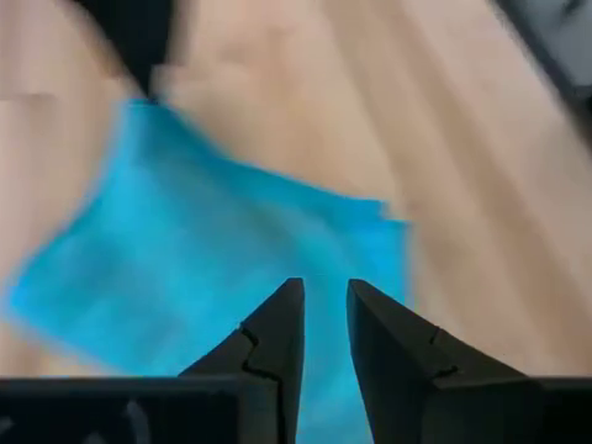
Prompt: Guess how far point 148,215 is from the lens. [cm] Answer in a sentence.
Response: Along the camera's viewing axis, point 148,215 is 22.4cm out.

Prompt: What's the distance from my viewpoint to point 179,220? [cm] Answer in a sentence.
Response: The depth at point 179,220 is 22.3cm.

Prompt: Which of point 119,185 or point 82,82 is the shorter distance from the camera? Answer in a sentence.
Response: Between point 119,185 and point 82,82, the one that comes first in depth is point 119,185.

